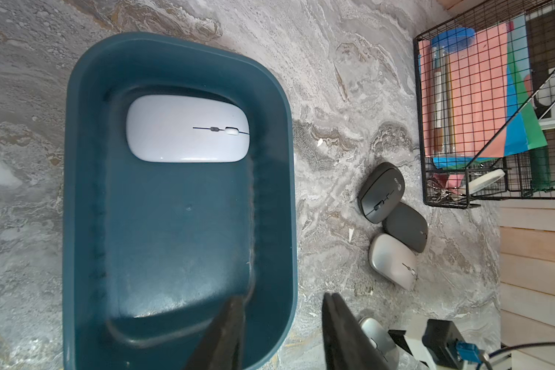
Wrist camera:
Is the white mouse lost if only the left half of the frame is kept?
No.
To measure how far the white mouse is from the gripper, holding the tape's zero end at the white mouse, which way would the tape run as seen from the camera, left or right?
Right.
